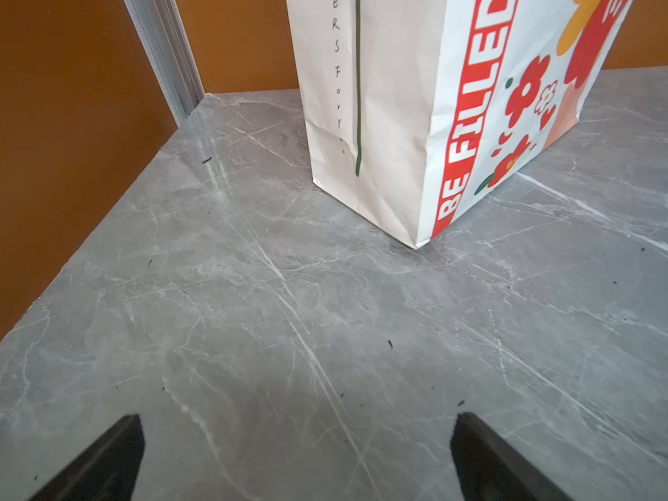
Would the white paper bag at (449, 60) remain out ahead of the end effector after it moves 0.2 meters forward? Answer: Nope
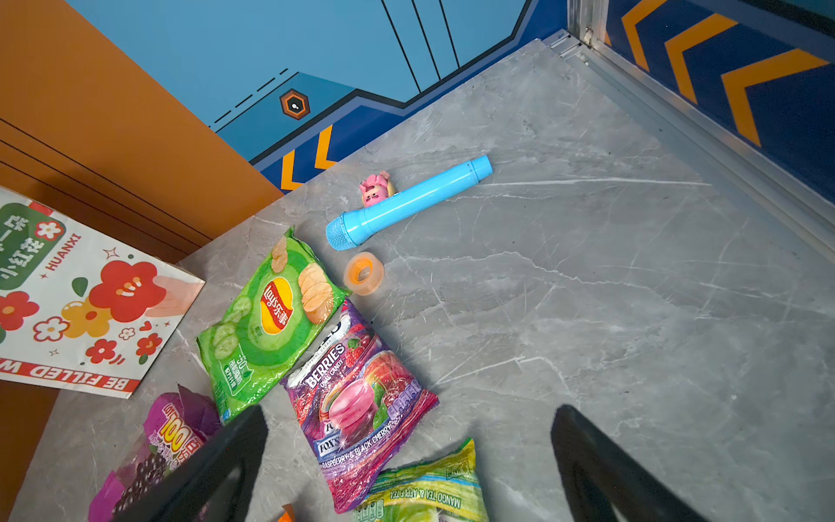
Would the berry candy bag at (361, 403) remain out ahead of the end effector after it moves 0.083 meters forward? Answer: Yep
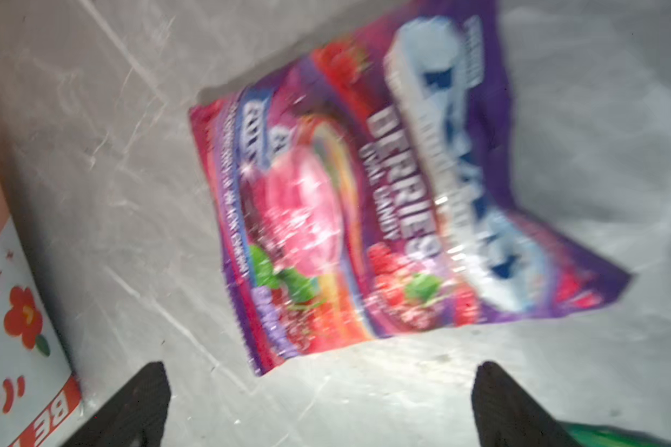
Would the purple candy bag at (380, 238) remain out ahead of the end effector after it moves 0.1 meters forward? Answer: Nope
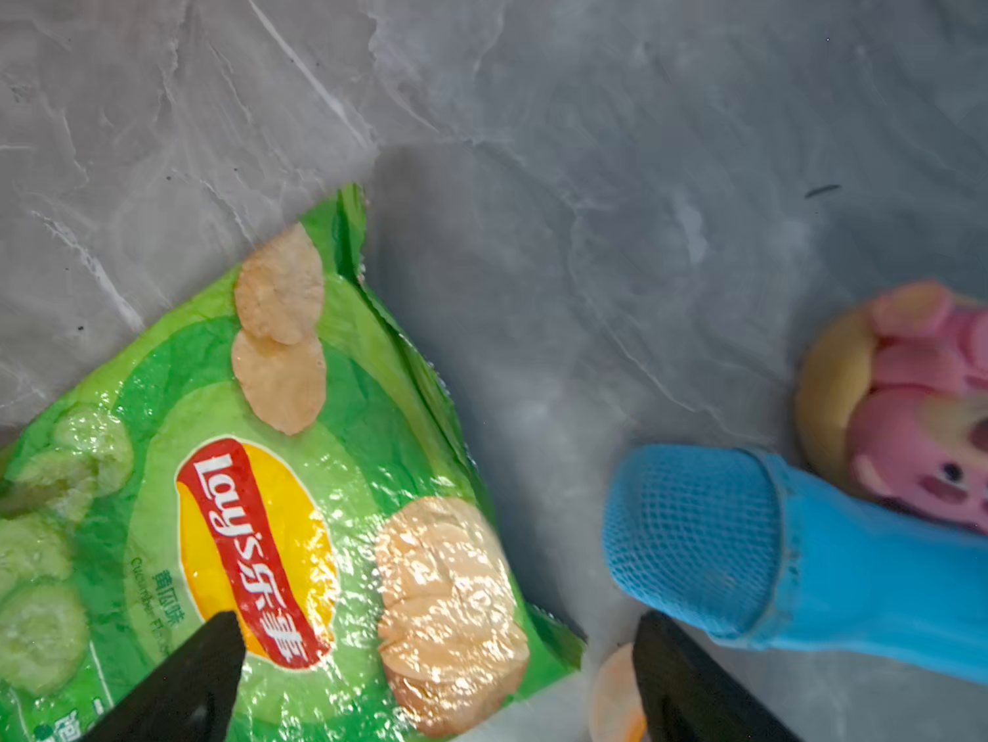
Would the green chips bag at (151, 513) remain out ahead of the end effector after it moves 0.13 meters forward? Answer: Nope
